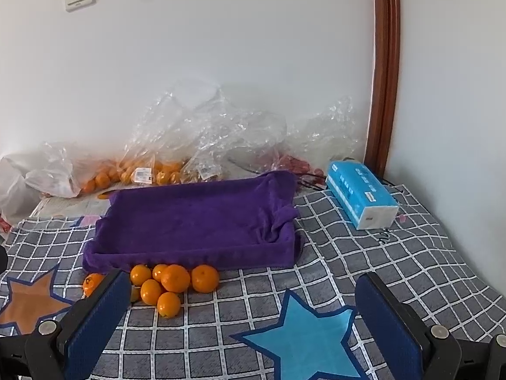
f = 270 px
What's the minimum gripper opening that fits around the larger orange at (x=176, y=279)?
42 mm.
Tell me which of the purple towel-lined tray and the larger orange at (x=176, y=279) sits nearer to the lens.
The larger orange.
How much distance separates the camera from the blue star at (x=306, y=344)?
284 mm.
